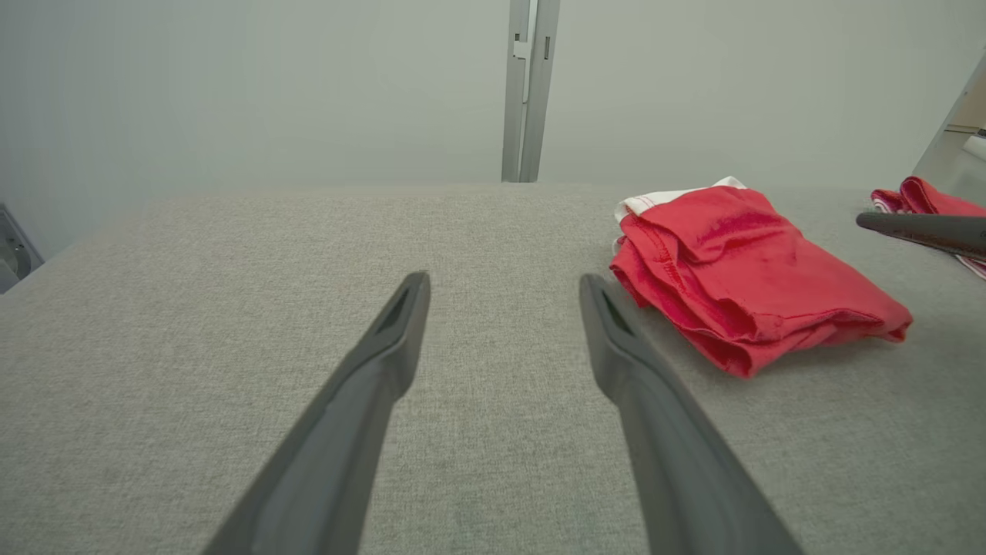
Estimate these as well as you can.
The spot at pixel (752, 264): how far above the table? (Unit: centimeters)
Its height is 4.1 centimetres.
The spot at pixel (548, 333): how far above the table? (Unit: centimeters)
It's 0.0 centimetres up.
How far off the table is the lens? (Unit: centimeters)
The camera is at 18.3 centimetres.
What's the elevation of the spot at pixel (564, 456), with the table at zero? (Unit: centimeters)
Its height is 0.0 centimetres.
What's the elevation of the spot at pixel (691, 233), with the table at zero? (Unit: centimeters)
It's 5.3 centimetres up.
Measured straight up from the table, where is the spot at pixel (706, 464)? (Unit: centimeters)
Its height is 12.2 centimetres.
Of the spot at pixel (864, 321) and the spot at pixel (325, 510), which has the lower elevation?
It's the spot at pixel (864, 321).
